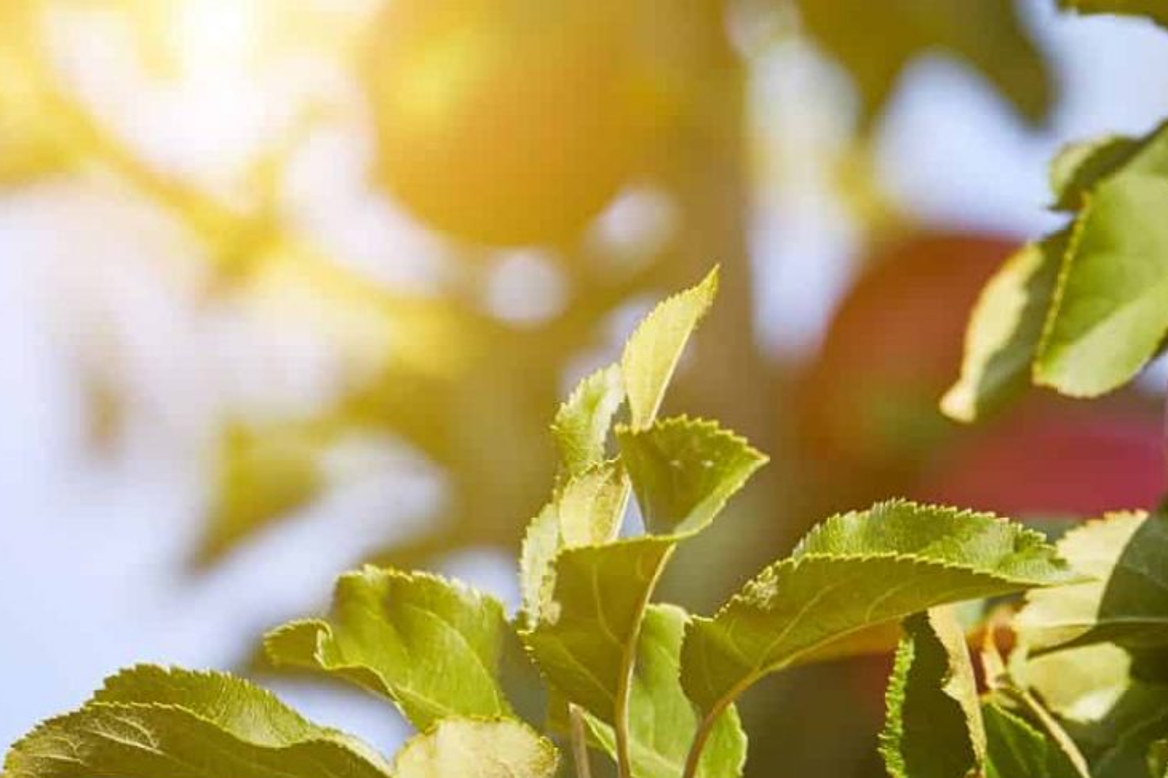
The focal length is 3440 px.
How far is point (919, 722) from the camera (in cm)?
58.9
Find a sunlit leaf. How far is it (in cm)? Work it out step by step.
Location: (194, 740)
Edges: (15, 743), (382, 761)
Size in pixels = √((382 - 15)² + (761 - 743)²) = 367 px
Real size ≈ 5.5 cm
Depth = focal length × real size / size in pixels = 3440 × 5.5 / 367 = 51.6 cm
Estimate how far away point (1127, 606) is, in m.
0.605
